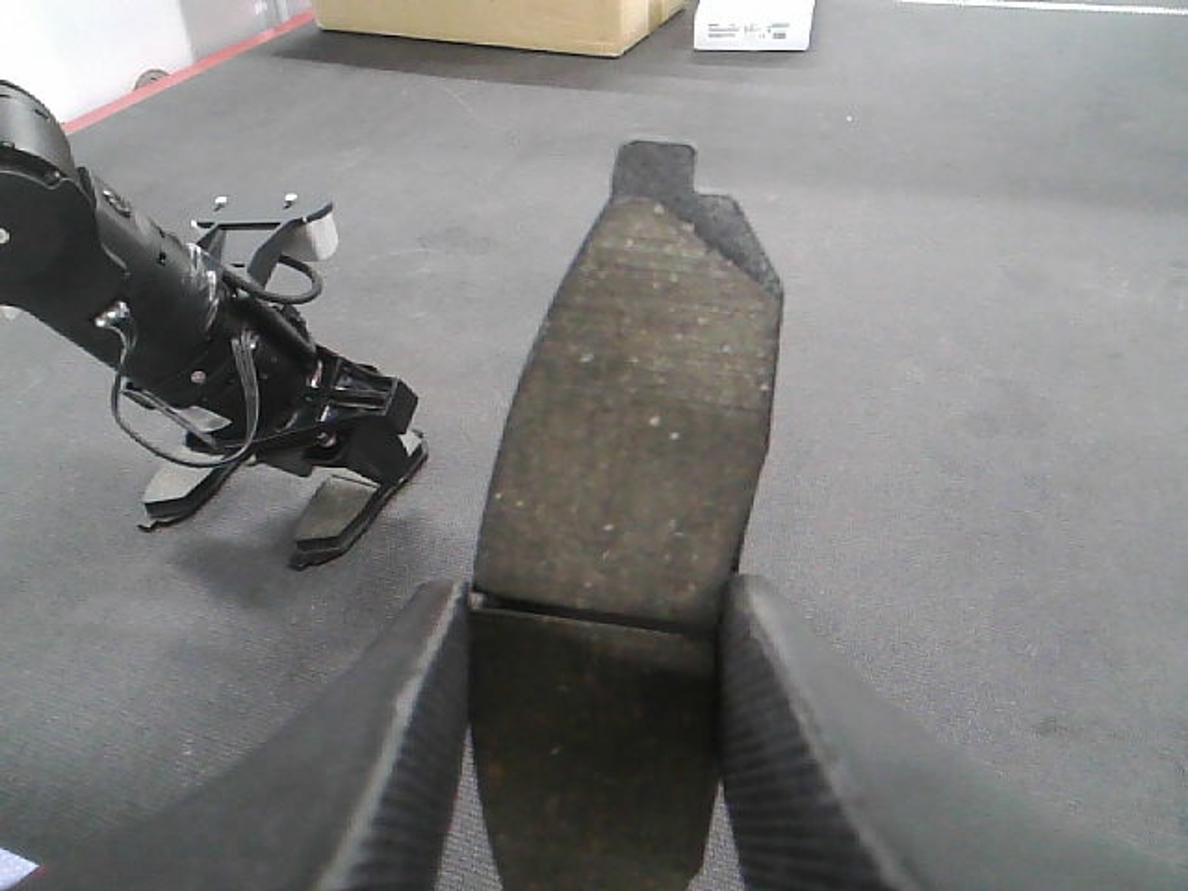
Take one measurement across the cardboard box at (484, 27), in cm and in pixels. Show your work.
Real size ≈ 46.6 cm
Edge pixels: (322, 27), (658, 27)
Size in the image = 658 − 322 = 336 px
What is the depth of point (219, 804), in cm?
8.0
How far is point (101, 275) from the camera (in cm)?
32.9
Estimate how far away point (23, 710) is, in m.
0.42
